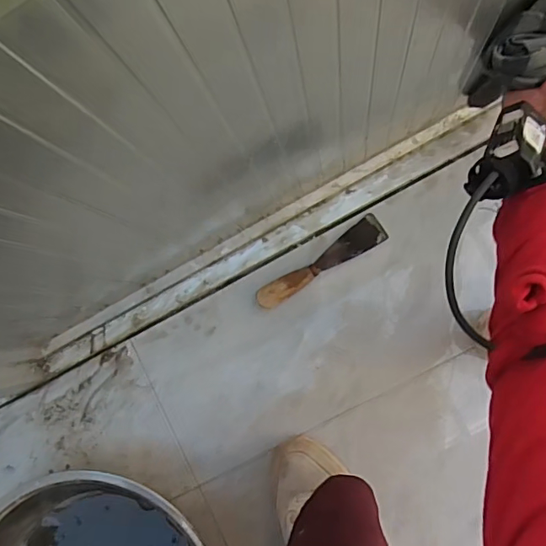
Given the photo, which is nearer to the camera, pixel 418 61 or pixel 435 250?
pixel 435 250

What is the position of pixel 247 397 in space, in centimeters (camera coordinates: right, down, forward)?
(-3.3, 15.7, 63.6)

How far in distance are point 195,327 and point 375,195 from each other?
0.939ft

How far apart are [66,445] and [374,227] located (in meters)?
0.50

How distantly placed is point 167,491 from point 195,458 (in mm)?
55

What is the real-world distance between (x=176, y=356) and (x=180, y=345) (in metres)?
0.02

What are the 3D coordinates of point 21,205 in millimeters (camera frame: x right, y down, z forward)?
(-170, -46, 339)

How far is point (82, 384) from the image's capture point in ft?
2.23

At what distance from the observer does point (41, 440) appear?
0.68 m

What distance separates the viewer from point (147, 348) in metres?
0.67

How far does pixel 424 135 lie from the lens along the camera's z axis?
23.94 inches

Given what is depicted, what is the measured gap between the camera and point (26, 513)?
24.08 inches

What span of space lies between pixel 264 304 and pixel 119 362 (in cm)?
21.6

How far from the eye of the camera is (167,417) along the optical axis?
659 millimetres

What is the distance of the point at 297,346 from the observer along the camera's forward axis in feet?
2.07

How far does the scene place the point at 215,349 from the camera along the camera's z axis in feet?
2.14

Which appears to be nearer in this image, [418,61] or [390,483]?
[390,483]

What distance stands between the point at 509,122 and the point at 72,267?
0.55m

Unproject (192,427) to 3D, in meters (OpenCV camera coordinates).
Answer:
(-0.104, 0.200, 0.650)

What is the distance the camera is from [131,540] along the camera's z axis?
2.109 feet
